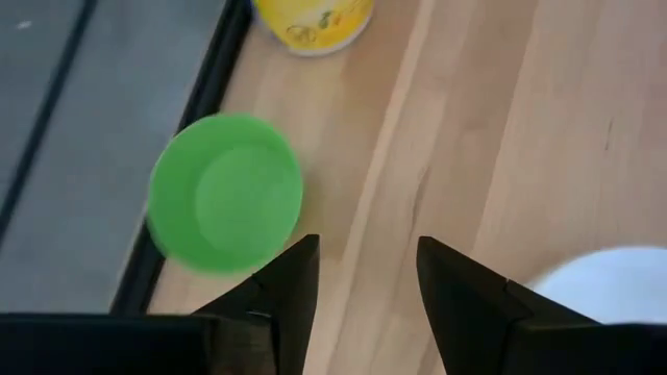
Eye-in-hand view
### Can you tell how far the spot at (132, 302) is from the camera, in centimetres?
27.7

### How far back from the lens is the spot at (454, 198), in centimetres?
26.0

### What distance is the spot at (516, 67) from the camera at, in centimetres?
26.8

### Distance between the spot at (516, 67) and the spot at (454, 198) please
Answer in centimetres.
11.7

### What's the as-the-crow-flies distance from the spot at (196, 138) to the spot at (522, 150), in centimetres?
25.7

### Guess how far the spot at (488, 224) is from the lens. Answer in centimetres.
25.4

### From this vantage point, how far off is the spot at (522, 150), in centimetres?
25.8

